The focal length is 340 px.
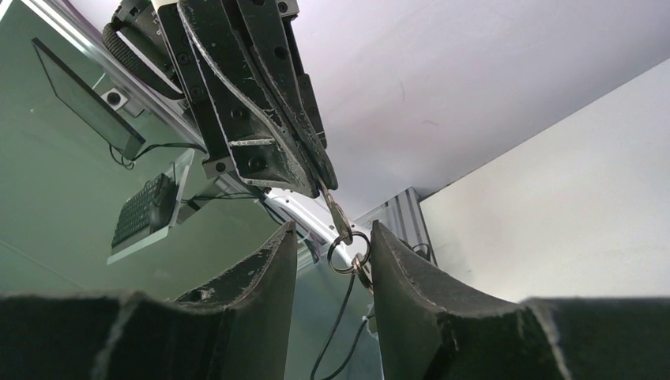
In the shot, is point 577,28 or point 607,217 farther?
point 577,28

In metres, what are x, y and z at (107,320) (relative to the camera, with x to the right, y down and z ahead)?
(-0.022, 0.012, 0.032)

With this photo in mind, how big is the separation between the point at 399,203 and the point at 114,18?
2.178 feet

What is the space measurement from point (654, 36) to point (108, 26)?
850 mm

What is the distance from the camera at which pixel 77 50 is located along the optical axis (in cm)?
65.1

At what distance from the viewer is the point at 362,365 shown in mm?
563

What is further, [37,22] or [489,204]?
[37,22]

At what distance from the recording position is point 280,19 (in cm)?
18.0

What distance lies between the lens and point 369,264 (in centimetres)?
50.0

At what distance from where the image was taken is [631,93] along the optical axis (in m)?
0.581

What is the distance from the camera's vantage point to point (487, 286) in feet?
1.695

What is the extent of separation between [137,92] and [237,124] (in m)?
0.619

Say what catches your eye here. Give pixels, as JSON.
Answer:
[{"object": "key ring", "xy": [349, 254]}, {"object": "flat silver key", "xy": [335, 210]}]

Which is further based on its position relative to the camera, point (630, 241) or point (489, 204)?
point (489, 204)

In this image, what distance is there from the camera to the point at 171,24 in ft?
0.582

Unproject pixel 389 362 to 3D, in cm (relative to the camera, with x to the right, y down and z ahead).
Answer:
(1.5, 4.9, 9.7)

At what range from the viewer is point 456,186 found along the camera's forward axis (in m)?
0.722

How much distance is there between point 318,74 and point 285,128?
22.48 inches
